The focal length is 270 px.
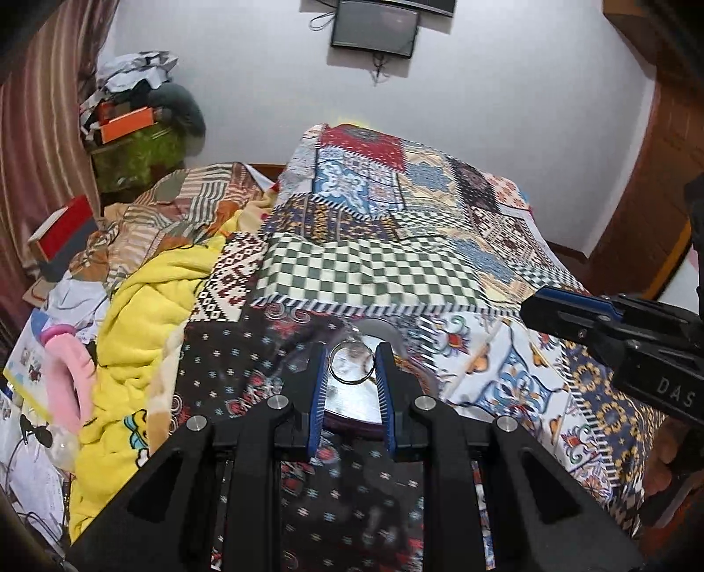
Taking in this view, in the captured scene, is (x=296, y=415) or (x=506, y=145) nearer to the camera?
(x=296, y=415)

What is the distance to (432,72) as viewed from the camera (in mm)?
1026

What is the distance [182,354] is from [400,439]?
0.242 metres

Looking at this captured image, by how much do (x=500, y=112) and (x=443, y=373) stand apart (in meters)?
1.566

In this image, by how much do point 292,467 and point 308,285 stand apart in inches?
6.96

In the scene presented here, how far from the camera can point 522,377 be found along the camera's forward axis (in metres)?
0.240

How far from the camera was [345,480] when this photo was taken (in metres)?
0.153

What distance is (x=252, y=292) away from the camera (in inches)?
10.64

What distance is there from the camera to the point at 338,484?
0.495 feet

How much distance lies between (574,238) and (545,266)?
1816 millimetres

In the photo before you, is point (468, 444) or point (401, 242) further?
point (401, 242)

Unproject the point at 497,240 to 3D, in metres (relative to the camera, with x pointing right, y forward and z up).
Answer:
(0.353, 0.587, 0.105)

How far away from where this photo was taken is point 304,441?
6.7 cm

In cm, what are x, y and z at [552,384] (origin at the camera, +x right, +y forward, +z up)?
(23.8, 24.0, -12.0)

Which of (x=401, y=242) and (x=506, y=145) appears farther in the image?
(x=506, y=145)

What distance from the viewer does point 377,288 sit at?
0.289 m

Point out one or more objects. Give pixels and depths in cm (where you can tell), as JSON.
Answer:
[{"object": "patchwork bedspread", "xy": [374, 281], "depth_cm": 29.4}, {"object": "yellow blanket", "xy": [145, 308], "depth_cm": 27.4}, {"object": "red box", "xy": [61, 229]}, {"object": "dark screen", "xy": [374, 26]}, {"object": "thin silver ring", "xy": [347, 380]}]

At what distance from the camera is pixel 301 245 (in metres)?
0.318
